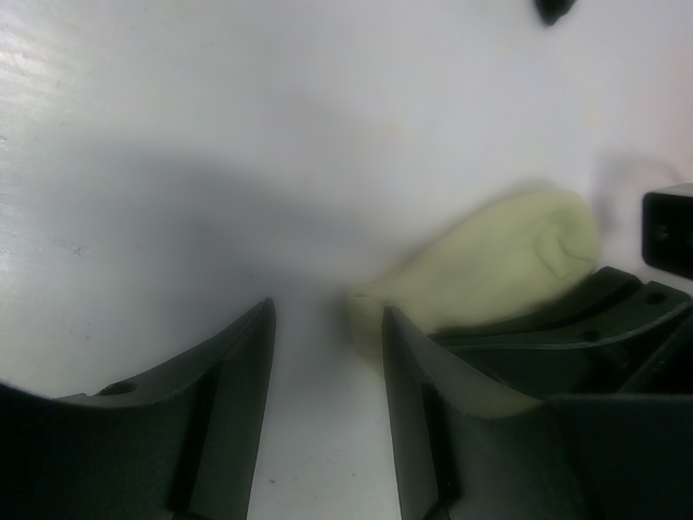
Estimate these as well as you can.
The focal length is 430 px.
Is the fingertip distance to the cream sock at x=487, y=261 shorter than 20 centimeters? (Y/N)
Y
